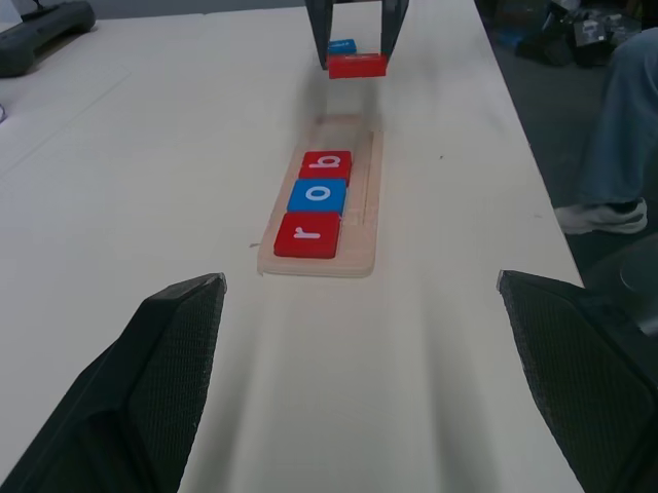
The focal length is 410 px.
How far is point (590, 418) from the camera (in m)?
0.069
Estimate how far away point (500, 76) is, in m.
0.347
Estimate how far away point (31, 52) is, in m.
0.458
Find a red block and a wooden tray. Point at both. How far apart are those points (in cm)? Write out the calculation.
Red block: at (306, 235), depth ~ 20.9 cm
Wooden tray: at (343, 133), depth ~ 29.6 cm
Gap across the image ~ 8.1 cm
Depth gap = 29.6 - 20.9 = 8.7 cm
Straight-line distance = sqrt(gap across the image**2 + depth gap**2) = sqrt(8.1**2 + 8.7**2) = 11.9 cm
